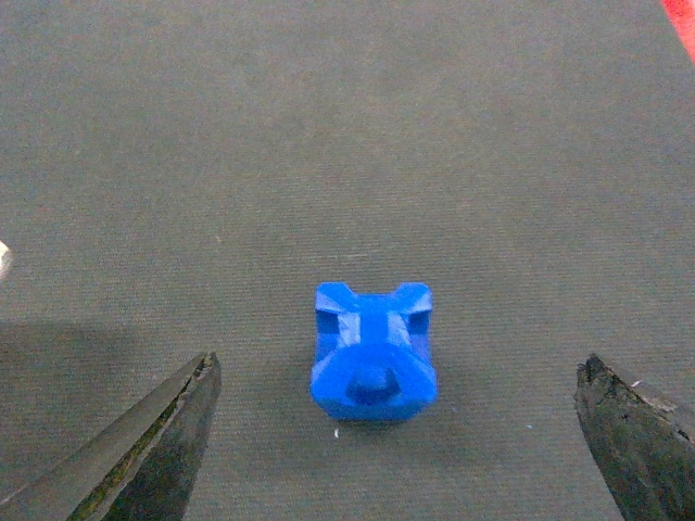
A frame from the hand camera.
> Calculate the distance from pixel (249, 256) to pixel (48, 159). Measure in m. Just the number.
0.167
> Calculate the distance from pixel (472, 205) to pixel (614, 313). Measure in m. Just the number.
0.103
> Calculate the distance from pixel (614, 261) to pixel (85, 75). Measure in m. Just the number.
0.402
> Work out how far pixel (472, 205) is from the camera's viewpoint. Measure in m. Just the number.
0.280
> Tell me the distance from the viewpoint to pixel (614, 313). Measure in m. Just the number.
0.247
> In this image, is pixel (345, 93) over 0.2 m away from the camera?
yes
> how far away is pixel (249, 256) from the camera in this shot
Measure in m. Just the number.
0.264
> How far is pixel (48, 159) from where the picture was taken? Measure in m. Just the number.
0.298
